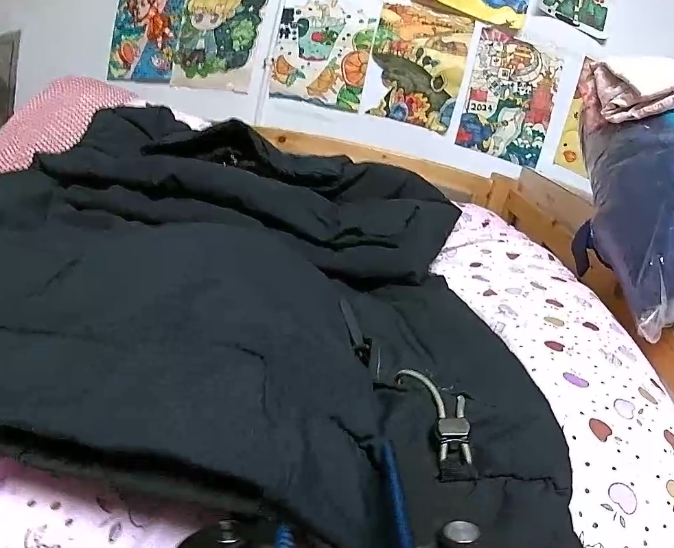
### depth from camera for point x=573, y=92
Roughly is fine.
1009 millimeters

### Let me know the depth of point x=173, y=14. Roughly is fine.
1041 millimeters

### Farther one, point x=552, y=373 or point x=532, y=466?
point x=552, y=373

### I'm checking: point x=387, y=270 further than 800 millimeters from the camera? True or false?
false

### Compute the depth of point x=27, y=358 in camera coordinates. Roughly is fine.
110 millimeters

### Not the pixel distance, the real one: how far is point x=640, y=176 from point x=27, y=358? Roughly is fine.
574 millimeters

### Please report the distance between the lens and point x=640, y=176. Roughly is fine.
407 millimeters

